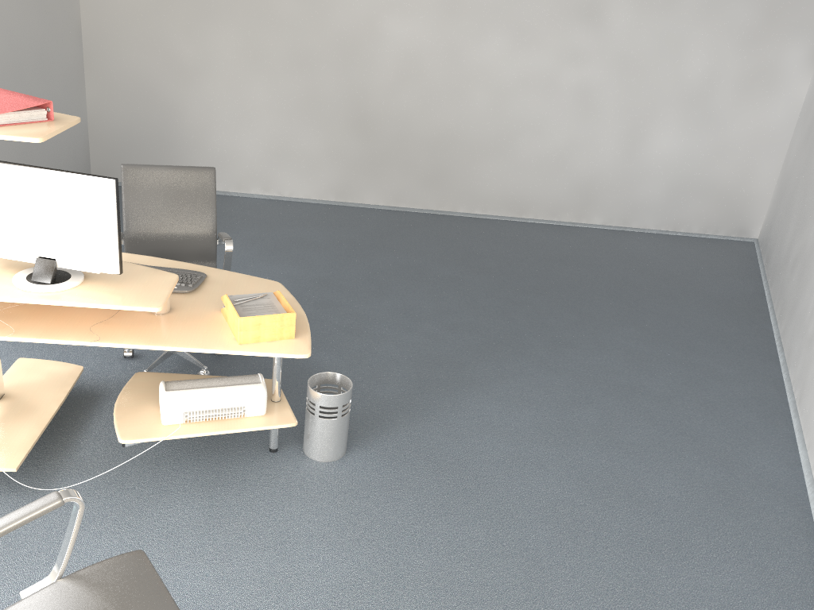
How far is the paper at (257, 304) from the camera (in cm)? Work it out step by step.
Edges: (228, 296), (286, 313)
Actual size ≈ 24.7 cm
Size in the image = √((286 - 228)² + (313 - 296)²) = 60 px
Focal length ≈ 700 px
Distance from the camera = focal length × actual size / size in the image = 700 × 24.7 / 60 = 288.2 cm
